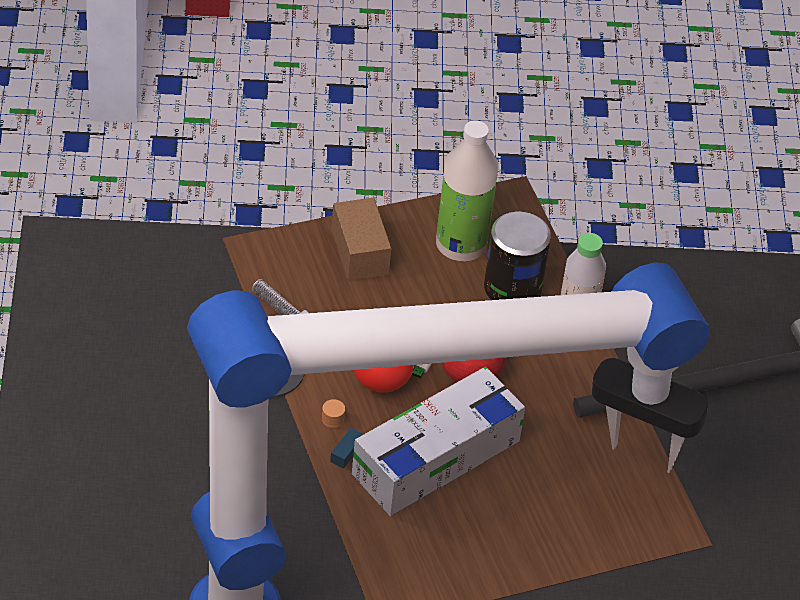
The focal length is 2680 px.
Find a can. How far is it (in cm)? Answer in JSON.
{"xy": [517, 256], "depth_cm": 331.6}
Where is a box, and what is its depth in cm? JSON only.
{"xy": [361, 238], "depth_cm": 338.8}
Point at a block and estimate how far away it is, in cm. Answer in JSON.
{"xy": [345, 448], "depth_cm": 320.8}
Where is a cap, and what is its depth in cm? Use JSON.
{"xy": [333, 413], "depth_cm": 323.8}
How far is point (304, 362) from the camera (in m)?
2.70
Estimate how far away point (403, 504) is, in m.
3.17
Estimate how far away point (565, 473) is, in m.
3.23
